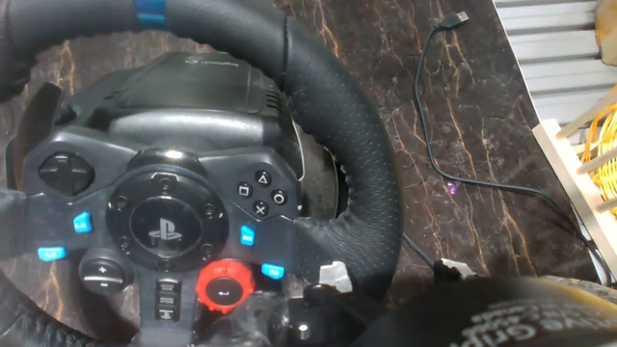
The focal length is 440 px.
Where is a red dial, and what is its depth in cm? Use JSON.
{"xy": [226, 282], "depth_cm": 26.7}
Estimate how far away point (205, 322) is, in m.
0.30
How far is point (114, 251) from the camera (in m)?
0.27
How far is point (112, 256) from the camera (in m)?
0.27
